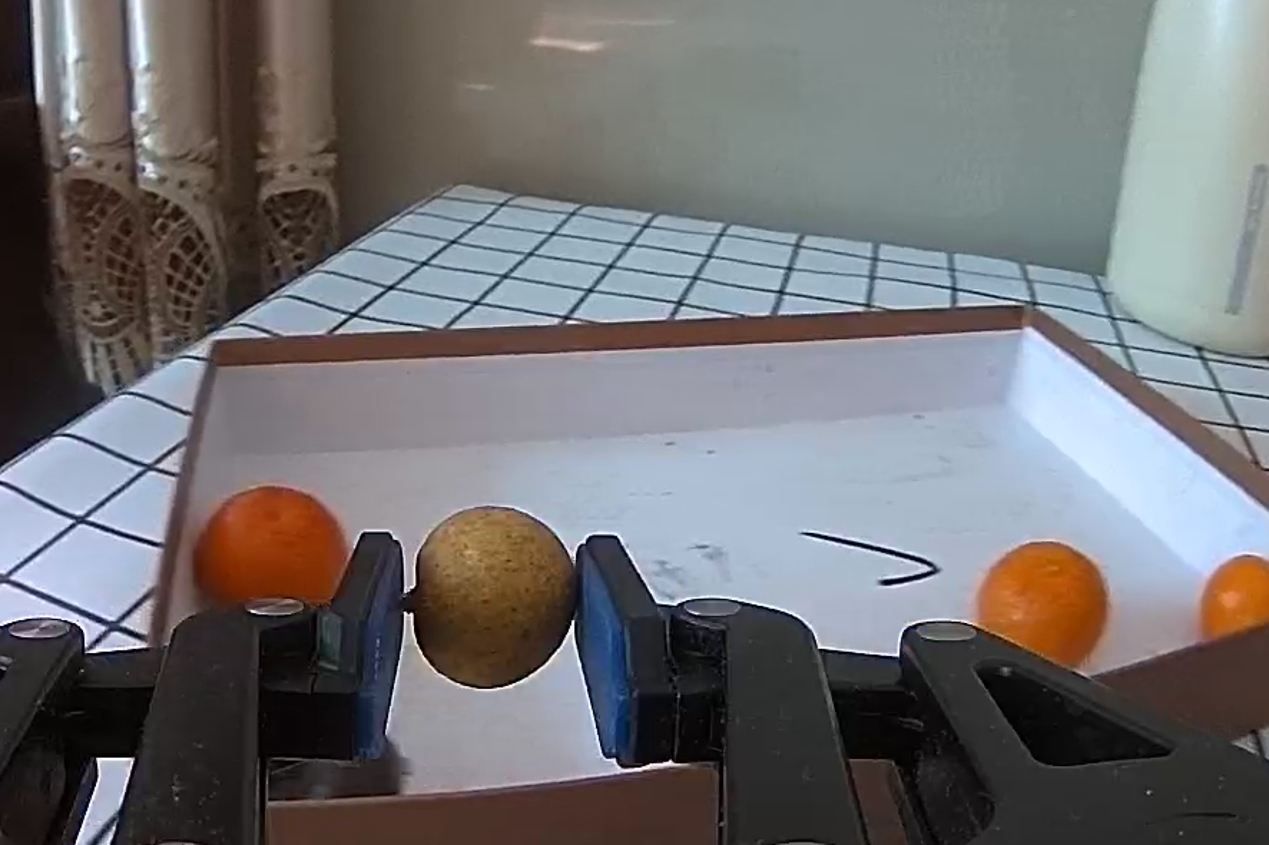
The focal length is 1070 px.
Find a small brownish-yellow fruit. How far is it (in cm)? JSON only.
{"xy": [494, 590], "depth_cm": 13.9}
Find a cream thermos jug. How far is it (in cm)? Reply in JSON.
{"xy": [1235, 171], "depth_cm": 45.1}
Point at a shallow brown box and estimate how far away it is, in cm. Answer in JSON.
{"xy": [749, 461], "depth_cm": 38.9}
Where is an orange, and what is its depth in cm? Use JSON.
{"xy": [1044, 597], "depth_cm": 25.9}
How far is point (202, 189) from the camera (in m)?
0.686
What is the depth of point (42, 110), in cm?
70.7
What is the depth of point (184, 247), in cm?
69.2
